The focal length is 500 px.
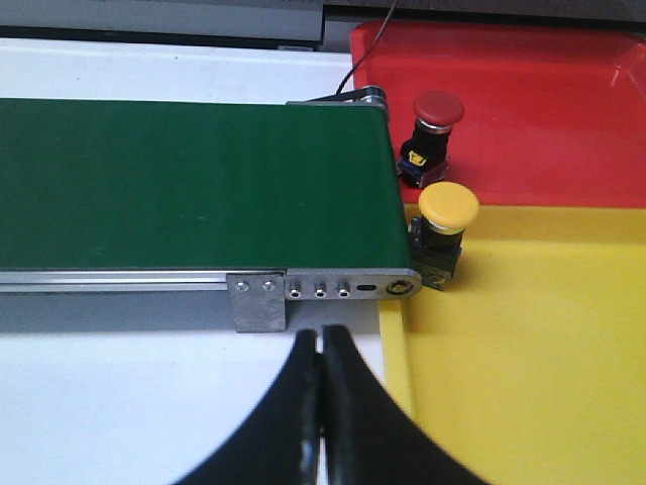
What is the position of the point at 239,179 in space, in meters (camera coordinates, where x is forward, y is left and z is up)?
(0.326, 0.052, 0.034)

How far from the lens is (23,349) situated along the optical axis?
32.2 cm

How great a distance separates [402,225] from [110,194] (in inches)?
7.22

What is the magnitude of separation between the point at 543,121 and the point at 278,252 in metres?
0.340

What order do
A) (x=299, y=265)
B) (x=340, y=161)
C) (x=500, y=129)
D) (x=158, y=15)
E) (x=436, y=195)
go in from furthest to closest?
(x=158, y=15) → (x=500, y=129) → (x=340, y=161) → (x=436, y=195) → (x=299, y=265)

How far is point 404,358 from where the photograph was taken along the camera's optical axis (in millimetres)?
305

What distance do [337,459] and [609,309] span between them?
350mm

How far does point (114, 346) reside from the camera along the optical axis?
0.326 metres

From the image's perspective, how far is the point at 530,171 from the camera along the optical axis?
0.449 metres

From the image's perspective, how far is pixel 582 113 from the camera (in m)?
0.506

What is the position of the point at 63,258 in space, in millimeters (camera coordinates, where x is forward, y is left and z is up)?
(281, 144, -15)

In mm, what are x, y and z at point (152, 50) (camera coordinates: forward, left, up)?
(535, 178, 193)

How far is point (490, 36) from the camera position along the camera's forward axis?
1.749ft

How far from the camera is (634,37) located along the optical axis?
53.3 centimetres

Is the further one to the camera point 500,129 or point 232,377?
point 500,129

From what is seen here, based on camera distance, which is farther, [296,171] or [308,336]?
[296,171]

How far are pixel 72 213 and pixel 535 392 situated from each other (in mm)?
307

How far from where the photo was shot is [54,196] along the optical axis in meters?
0.308

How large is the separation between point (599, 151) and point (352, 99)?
0.251 metres

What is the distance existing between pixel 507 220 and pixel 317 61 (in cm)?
27.8

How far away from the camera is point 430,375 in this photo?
1.057ft

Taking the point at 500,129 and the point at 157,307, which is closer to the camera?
the point at 157,307

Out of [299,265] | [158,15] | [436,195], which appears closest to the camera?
[299,265]
